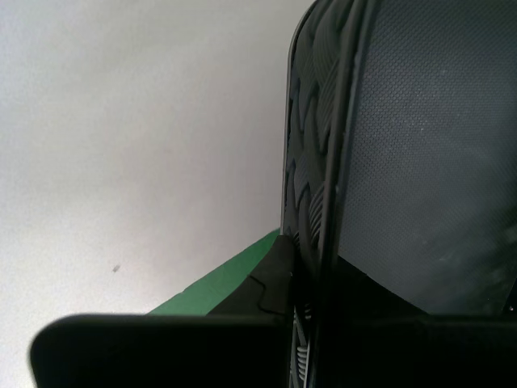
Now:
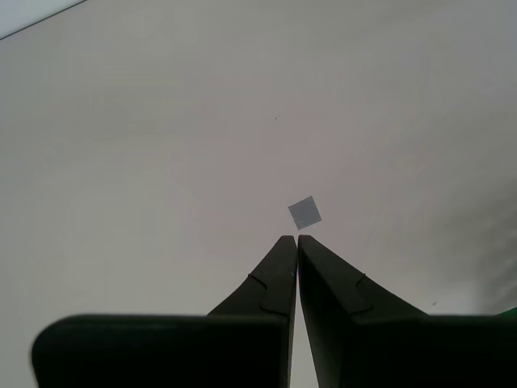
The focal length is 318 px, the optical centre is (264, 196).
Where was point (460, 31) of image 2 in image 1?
out of view
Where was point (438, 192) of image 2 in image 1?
[51, 64]
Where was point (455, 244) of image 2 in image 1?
[117, 161]
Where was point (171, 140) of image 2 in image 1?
out of view
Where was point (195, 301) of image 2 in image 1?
out of view
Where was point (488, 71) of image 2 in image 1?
out of view
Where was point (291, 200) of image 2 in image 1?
out of view
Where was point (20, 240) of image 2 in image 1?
out of view
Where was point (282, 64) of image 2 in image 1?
out of view
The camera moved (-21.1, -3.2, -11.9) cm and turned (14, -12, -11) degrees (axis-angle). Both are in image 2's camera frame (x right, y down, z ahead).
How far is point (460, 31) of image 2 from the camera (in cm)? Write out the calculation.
Match in image 1: out of view, so can't triangulate
Estimated depth ≈ 28.3 cm
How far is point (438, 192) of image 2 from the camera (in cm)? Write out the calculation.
Match in image 1: (51, 64)
Lens distortion: small
Corrected for the turn = (51, 64) rotated by (-14, 12, 11) degrees = (164, 131)
Parallax in x = 164 - 438 = -274 px
Pixels from centre = 164 - 264 = -100 px
Depth = (focal length × move right - pixels from centre × move ahead) / parallax = (318 × (-21.1) - (-100) × (-11.9)) / (-274) = (-6709.8 - 1190) / (-274) = -7899.8 / (-274) = 28.8 cm
